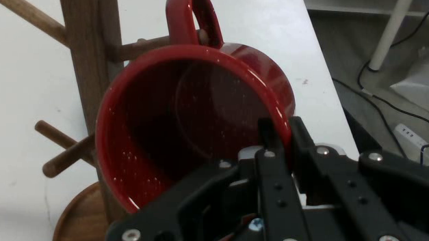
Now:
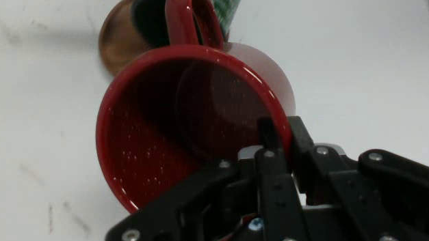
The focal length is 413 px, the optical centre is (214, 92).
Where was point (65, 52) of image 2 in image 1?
[8, 234]
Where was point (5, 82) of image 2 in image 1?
out of view
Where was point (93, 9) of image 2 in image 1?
[51, 185]
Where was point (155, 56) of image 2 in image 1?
moved
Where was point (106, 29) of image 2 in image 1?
[63, 219]
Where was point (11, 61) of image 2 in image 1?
out of view
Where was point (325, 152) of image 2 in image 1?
on the gripper
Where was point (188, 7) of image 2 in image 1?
moved
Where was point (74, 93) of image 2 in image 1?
out of view
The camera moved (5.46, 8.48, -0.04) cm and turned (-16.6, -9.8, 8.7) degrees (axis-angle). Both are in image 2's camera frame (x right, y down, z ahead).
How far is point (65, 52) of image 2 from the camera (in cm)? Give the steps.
Match in image 1: (8, 234)
Lens distortion: small
Without the rotation = (8, 234) rotated by (16.6, 9.8, -8.7) degrees = (111, 125)
Shift in y = 125 − 52 = 73 px
Pixels from centre = 125 − 92 = 33 px
Depth = (focal length × move down − pixels from centre × move ahead) / shift = (413 × 8.48 − 33 × (-0.04)) / 73 = (3502.24 − (-1.32)) / 73 = 3503.56 / 73 = 48.0 cm
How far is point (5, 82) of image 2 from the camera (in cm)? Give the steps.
Match in image 1: out of view, so can't triangulate
Estimated depth ≈ 47.5 cm
